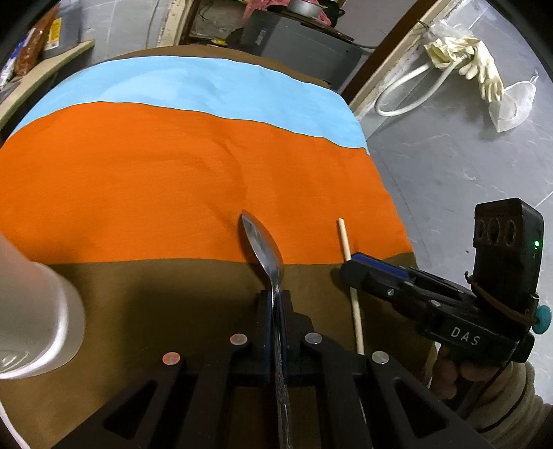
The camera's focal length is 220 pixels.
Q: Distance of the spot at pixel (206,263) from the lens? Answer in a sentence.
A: In camera coordinates, the spot at pixel (206,263) has a depth of 12.3 cm.
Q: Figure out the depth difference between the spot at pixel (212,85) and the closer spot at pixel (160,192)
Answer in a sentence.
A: Compared with the spot at pixel (160,192), the spot at pixel (212,85) is farther from the lens by 8.3 cm.
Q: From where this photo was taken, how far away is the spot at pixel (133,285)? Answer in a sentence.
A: The camera depth at the spot at pixel (133,285) is 9.8 cm.
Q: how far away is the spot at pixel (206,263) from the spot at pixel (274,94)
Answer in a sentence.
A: Taking depth into account, the spot at pixel (274,94) and the spot at pixel (206,263) are 24.1 cm apart.
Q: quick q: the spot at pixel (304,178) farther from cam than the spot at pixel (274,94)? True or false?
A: false
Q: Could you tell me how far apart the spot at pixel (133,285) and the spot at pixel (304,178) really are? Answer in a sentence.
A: Going straight from the spot at pixel (133,285) to the spot at pixel (304,178) covers 16.7 cm.
